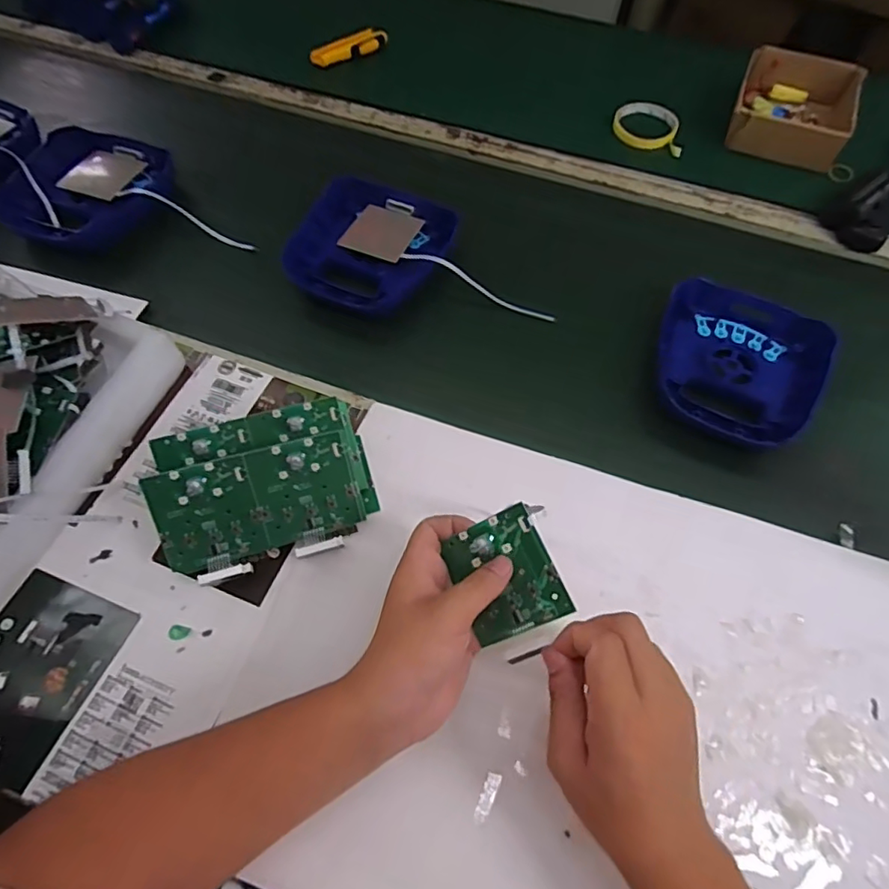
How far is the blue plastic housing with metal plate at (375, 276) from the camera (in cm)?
62.6
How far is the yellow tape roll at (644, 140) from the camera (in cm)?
77.1
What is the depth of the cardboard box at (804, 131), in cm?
73.7
